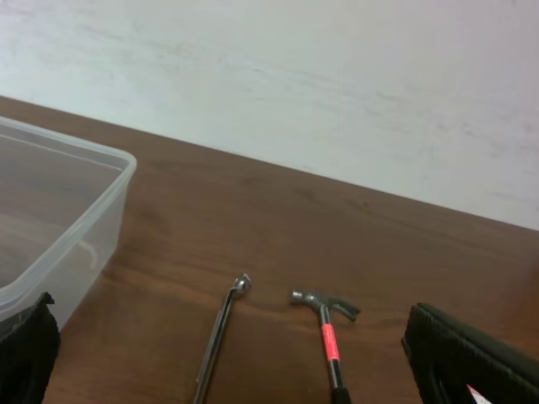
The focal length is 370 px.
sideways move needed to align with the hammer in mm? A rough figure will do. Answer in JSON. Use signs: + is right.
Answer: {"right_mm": 85}
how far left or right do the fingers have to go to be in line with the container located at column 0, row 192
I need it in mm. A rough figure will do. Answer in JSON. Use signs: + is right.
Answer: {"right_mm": -219}
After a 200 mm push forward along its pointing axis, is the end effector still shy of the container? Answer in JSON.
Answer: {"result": true}
